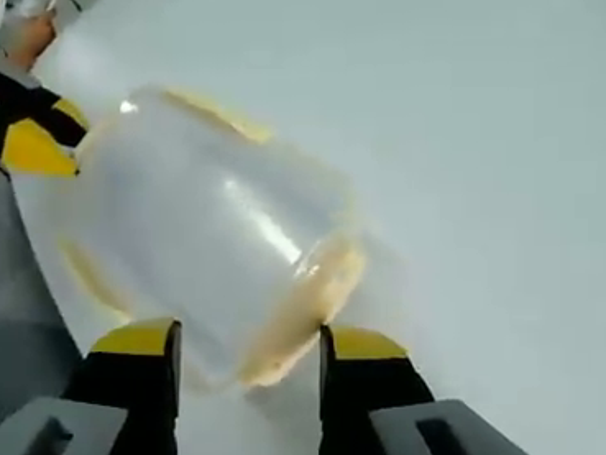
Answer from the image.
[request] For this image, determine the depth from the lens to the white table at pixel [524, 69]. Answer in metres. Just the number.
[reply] 0.202
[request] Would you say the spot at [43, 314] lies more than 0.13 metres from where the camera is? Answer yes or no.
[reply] Yes
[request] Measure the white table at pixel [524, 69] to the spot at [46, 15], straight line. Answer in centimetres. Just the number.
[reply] 79.6
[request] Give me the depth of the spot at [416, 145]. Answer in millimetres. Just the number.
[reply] 210
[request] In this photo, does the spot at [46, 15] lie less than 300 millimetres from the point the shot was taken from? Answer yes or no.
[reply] No
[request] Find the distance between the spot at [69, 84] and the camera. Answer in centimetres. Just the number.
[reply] 37.0
